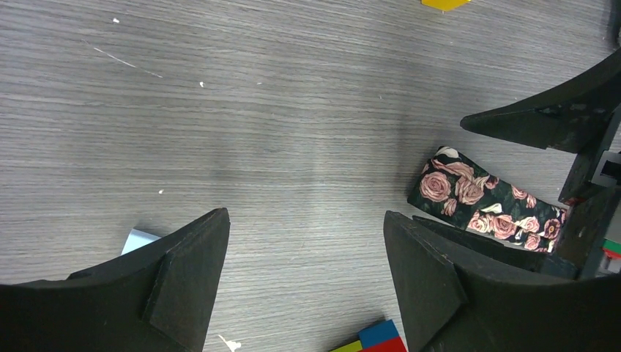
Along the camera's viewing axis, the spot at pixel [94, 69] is 0.179 metres out.
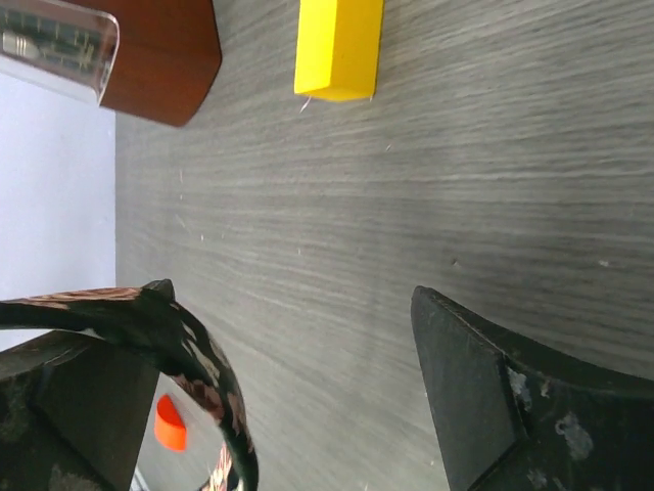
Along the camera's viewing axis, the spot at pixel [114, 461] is 0.104 metres out.
